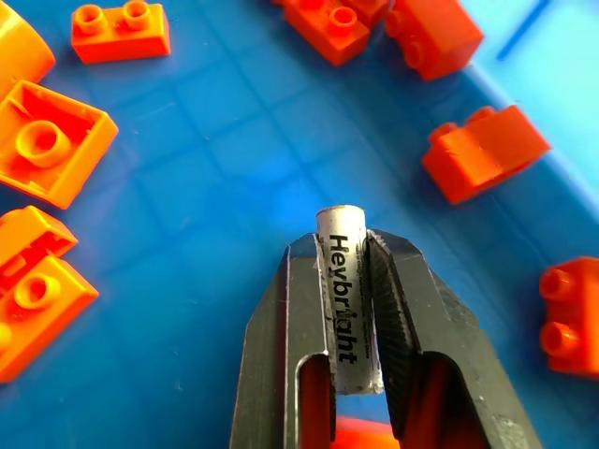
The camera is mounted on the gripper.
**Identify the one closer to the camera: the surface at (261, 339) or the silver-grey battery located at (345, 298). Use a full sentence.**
Checking the surface at (261, 339) against the silver-grey battery located at (345, 298), the one with less depth is the surface at (261, 339).

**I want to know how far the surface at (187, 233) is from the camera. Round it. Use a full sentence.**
The camera is separated from the surface at (187, 233) by 0.12 meters.

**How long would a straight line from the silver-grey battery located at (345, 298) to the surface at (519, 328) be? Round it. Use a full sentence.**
The surface at (519, 328) lies at a distance from the silver-grey battery located at (345, 298) of about 0.06 meters.

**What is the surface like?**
It is a smooth blue surface with a faint grid of lines.

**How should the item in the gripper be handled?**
Hold it firmly by its sides without crushing or puncturing it.

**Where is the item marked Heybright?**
It is held between the two dark jaws of the gripper.

